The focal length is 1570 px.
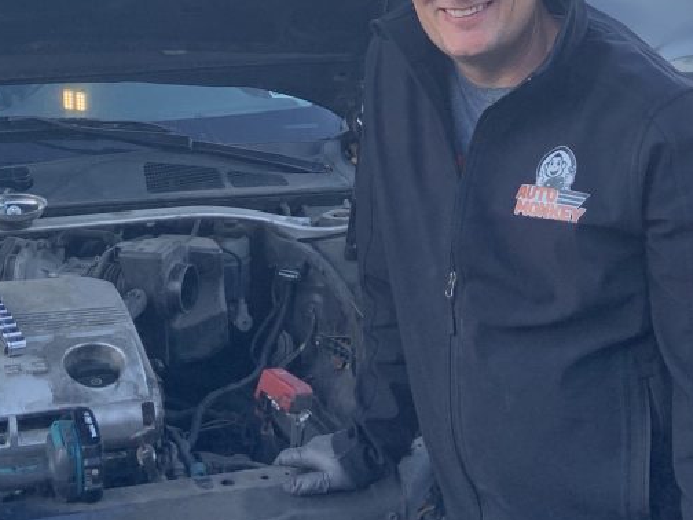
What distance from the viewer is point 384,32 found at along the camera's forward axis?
2250 millimetres

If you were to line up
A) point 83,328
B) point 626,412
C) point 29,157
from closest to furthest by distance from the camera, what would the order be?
1. point 626,412
2. point 83,328
3. point 29,157

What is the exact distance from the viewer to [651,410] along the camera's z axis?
2031 millimetres

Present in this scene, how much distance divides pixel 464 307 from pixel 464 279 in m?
0.04

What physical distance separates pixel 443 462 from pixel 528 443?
204 millimetres

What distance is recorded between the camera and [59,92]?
154 inches

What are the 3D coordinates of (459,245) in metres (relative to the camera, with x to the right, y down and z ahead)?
(0.15, -0.02, 2.10)

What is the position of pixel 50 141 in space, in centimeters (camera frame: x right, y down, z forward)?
(-73, -29, 381)

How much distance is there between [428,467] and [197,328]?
0.83m

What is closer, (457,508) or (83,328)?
(457,508)

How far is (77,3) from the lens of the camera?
3.65 meters

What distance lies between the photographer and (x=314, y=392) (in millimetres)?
3170

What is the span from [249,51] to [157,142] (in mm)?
324

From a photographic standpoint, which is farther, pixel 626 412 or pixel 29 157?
pixel 29 157

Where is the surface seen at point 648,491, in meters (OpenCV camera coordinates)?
(0.39, 0.30, 2.03)

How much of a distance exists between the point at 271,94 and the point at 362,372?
1702mm

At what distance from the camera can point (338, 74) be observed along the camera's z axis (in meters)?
3.87

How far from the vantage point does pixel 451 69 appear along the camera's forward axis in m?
2.27

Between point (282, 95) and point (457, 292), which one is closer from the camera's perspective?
point (457, 292)

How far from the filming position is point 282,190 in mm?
3755

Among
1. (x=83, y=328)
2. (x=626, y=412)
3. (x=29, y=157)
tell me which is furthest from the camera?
(x=29, y=157)

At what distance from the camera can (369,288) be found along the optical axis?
249 cm

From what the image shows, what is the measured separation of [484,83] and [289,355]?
4.60 feet
